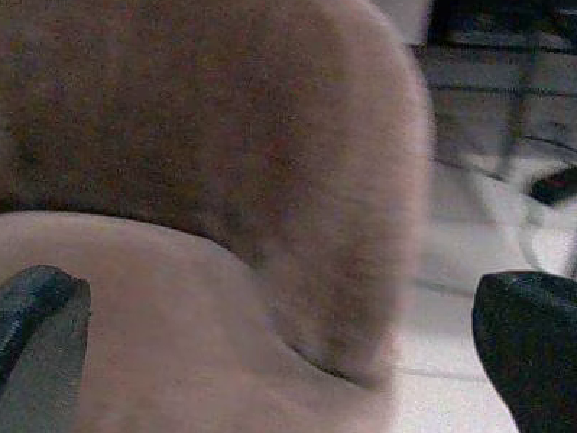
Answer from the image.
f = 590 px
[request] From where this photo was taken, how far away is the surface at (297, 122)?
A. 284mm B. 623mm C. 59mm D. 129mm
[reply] B
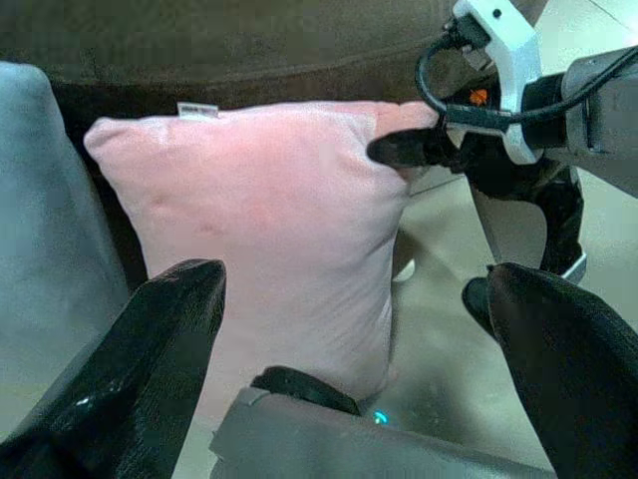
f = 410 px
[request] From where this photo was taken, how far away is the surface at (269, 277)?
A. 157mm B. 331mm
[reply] B
